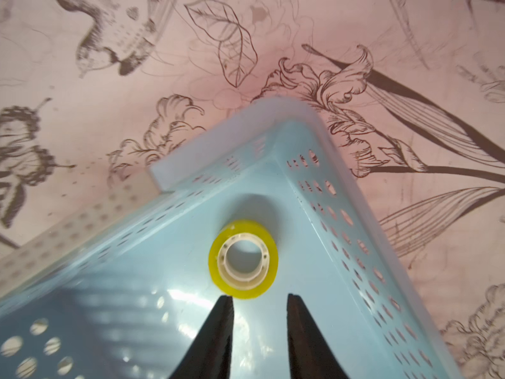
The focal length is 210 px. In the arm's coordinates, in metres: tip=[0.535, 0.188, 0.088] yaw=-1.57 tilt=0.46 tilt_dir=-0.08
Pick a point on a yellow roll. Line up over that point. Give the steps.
Yellow roll: pixel (241, 285)
Where the gripper would land: (257, 262)
Gap right in the image ≈ -0.012 m
Gap up in the image ≈ -0.012 m
Image right, in the arm's axes = (cos(yaw), sin(yaw)) = (cos(-1.57), sin(-1.57)) = (0.001, -1.000)
Image up, in the arm's axes = (-sin(yaw), cos(yaw)) = (1.000, 0.001)
Move = gap right × image right + gap up × image up = -0.012 × (0.001, -1.000) + (-0.012) × (1.000, 0.001) = (-0.012, 0.012) m
Goal = tip + move = (0.535, 0.188) + (-0.012, 0.012) = (0.523, 0.200) m
Distance to move = √((-0.012)² + 0.012²) = 0.017 m
Lined up before moving (within 0.02 m)? 0.017 < 0.02, so yes
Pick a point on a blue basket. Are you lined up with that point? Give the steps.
Blue basket: pixel (124, 308)
Where the gripper would land: (257, 262)
Gap right in the image ≈ -0.102 m
Gap up in the image ≈ -0.037 m
Image right, in the arm's axes = (cos(yaw), sin(yaw)) = (cos(-1.57), sin(-1.57)) = (0.001, -1.000)
Image up, in the arm's axes = (-sin(yaw), cos(yaw)) = (1.000, 0.001)
Move = gap right × image right + gap up × image up = -0.102 × (0.001, -1.000) + (-0.037) × (1.000, 0.001) = (-0.037, 0.102) m
Goal = tip + move = (0.535, 0.188) + (-0.037, 0.102) = (0.498, 0.290) m
Distance to move = √((-0.037)² + 0.102²) = 0.109 m
Lined up (within 0.02 m)? 0.109 ≥ 0.02, so no
